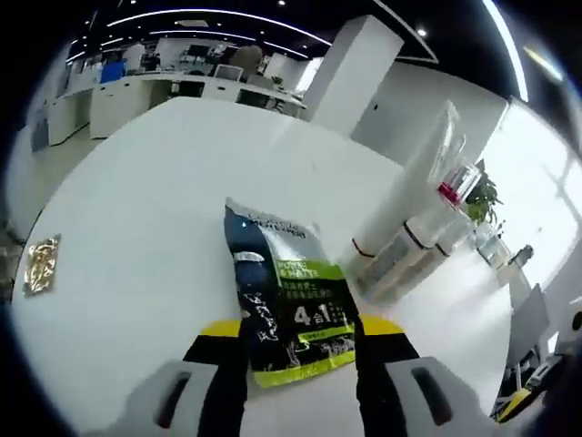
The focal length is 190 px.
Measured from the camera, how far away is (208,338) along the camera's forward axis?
0.248ft

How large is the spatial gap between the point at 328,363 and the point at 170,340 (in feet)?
0.355

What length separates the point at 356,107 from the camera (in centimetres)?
220.8

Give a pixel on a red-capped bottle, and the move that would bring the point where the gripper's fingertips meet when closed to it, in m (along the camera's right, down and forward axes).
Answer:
(453,188), offset (0.152, -0.092, 0.015)

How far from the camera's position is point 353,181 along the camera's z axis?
0.411m

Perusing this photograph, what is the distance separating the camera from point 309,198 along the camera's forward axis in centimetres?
27.5

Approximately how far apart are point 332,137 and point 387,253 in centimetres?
72.3

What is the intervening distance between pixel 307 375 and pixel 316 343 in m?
0.025

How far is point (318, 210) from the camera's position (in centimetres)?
26.0

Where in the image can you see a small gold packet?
(41, 264)

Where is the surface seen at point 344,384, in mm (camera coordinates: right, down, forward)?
(33, 114, 106)

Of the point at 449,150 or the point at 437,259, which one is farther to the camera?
the point at 437,259

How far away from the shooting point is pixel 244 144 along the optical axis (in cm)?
33.6

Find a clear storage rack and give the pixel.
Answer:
(428,173)

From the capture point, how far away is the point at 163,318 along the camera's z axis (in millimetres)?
94

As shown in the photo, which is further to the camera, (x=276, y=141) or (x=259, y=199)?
(x=276, y=141)

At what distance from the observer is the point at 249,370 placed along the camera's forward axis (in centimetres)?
9.6

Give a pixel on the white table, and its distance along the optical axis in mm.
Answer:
(137, 200), 146 mm

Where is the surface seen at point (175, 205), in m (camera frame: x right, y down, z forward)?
(-0.127, -0.026, 0.166)

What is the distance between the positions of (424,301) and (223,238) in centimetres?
25.8

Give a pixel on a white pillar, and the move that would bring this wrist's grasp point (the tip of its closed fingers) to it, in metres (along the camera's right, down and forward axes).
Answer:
[350,73], offset (0.660, -2.084, 1.674)

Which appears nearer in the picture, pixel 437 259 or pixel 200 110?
pixel 437 259
